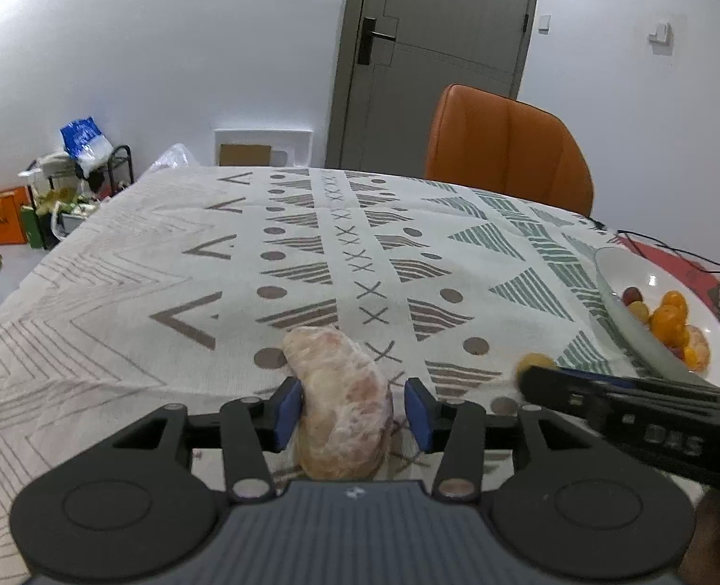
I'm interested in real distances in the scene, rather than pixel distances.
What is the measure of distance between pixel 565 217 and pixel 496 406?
41.8 cm

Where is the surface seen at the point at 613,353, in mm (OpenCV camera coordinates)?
(202, 46, 222)

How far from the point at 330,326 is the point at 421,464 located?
0.094 meters

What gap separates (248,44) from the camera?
1.183 meters

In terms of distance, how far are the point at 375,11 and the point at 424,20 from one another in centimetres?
22.0

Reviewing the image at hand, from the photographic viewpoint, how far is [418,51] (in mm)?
1279

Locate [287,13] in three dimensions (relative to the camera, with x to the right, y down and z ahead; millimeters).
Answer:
(-303, -1197, 1119)

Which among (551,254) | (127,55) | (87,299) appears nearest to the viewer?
(87,299)

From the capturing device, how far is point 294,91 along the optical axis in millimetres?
1345

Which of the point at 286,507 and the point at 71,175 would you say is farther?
the point at 71,175

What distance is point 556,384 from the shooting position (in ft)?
0.452

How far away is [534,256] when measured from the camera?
1.061 ft

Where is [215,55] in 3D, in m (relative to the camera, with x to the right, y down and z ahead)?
(-0.627, -1.048, 1.185)

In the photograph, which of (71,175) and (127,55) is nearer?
(127,55)

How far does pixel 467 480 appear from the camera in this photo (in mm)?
61

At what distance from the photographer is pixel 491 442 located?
0.092 meters

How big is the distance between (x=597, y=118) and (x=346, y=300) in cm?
129.2

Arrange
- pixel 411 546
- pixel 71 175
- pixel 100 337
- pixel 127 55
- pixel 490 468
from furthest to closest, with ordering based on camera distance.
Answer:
1. pixel 71 175
2. pixel 127 55
3. pixel 100 337
4. pixel 490 468
5. pixel 411 546

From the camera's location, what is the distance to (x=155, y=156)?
139.8 cm

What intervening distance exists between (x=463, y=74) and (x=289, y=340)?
1.660 metres

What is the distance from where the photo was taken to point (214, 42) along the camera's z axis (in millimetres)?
1145

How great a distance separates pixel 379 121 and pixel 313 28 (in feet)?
1.769

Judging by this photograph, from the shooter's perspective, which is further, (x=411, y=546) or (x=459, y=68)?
(x=459, y=68)
